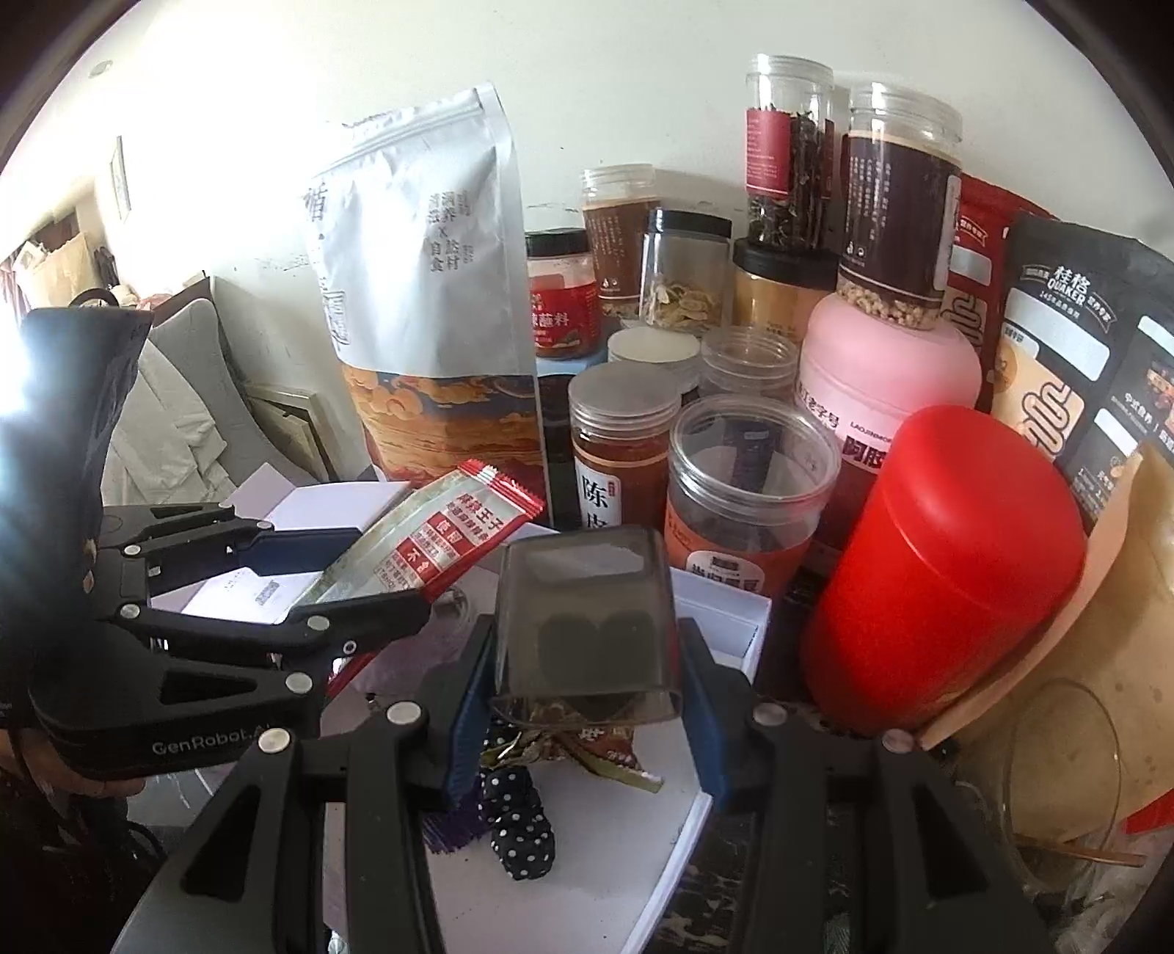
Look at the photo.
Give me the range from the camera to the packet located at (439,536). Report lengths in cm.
Approximately 17.1 cm.
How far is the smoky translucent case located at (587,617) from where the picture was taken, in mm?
It's 106 mm away.
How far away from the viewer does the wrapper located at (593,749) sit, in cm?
Looks like 16.5 cm.
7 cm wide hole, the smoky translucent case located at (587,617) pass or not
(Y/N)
Y
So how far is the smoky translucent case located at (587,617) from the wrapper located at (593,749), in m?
roughly 0.093 m
